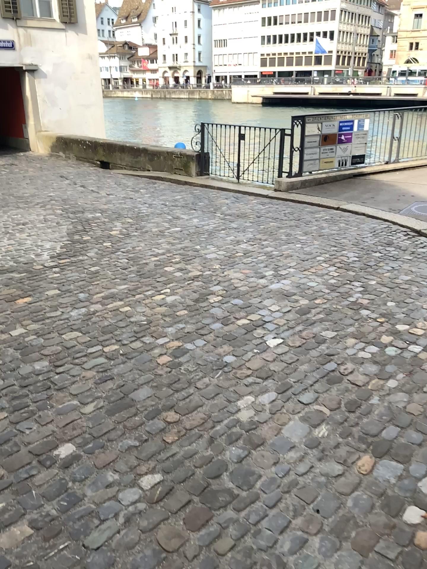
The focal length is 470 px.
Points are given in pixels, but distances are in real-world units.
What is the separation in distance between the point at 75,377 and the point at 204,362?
0.73m

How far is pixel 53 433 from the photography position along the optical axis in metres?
2.18

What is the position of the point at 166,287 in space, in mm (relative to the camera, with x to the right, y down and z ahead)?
(-374, 69, 3869)

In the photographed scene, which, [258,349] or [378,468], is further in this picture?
[258,349]

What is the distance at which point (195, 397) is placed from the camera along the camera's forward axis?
2.45 metres

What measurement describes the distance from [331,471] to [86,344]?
5.43ft

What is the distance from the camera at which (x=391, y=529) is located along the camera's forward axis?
5.66 feet

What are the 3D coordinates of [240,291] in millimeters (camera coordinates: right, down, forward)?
(222, 104, 3809)

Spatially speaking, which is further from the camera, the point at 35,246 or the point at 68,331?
the point at 35,246

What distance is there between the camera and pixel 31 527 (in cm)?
171

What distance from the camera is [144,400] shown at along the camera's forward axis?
2.42m

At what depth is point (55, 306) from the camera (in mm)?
3492

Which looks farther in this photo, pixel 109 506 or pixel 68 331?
pixel 68 331

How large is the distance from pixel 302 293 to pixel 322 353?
96 centimetres

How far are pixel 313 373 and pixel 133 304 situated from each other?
148 cm

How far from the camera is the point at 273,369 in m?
2.72

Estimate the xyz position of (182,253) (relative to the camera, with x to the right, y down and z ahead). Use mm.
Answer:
(-298, -246, 4680)

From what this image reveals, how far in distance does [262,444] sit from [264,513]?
1.24 ft

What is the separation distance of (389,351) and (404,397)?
49 cm

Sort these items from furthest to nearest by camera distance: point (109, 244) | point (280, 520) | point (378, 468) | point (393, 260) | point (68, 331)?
point (109, 244) → point (393, 260) → point (68, 331) → point (378, 468) → point (280, 520)

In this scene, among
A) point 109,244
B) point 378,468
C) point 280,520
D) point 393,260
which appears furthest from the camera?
point 109,244

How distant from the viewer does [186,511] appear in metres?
1.78

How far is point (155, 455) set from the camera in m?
2.06
